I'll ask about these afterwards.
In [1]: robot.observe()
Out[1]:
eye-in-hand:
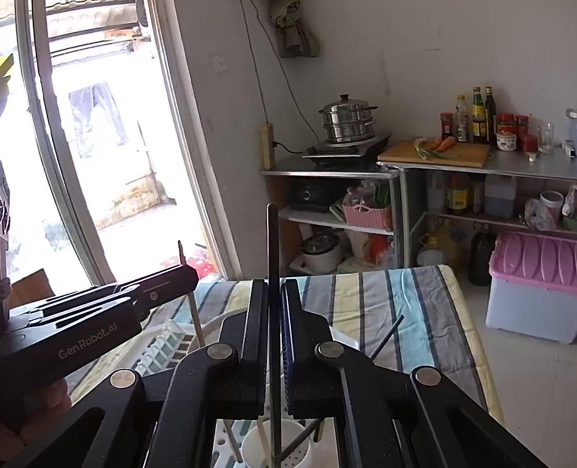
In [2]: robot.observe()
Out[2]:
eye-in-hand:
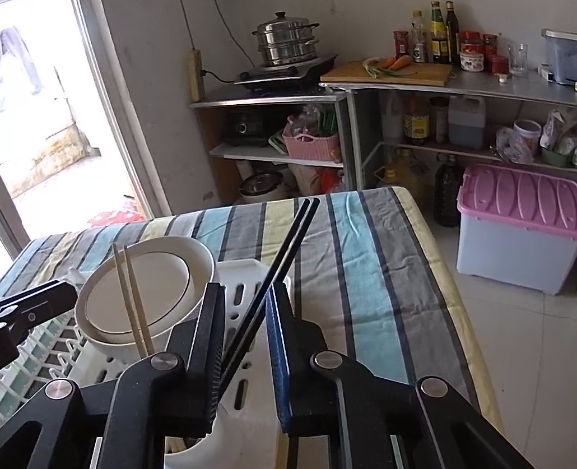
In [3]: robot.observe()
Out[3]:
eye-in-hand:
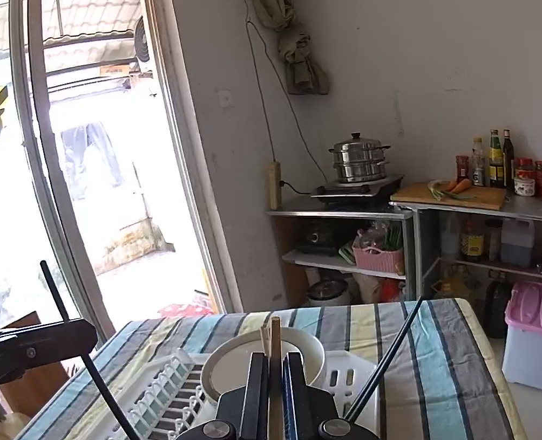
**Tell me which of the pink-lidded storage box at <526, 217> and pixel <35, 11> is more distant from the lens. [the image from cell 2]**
pixel <35, 11>

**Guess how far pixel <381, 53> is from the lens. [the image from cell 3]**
1.50 meters

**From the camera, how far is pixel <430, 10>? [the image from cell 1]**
1.10 meters

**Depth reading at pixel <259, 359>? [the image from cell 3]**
0.11 meters

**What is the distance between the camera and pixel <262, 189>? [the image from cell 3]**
1.64 meters

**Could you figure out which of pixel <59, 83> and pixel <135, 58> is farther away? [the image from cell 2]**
pixel <59, 83>

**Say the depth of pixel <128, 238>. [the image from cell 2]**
0.54 meters

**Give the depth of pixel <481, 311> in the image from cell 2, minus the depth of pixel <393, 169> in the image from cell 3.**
-0.54 meters

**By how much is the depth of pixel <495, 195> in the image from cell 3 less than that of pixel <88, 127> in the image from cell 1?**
1.26 meters

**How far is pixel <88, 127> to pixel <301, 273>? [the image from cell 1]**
2.33 meters

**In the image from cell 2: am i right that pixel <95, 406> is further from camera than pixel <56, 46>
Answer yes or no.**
no

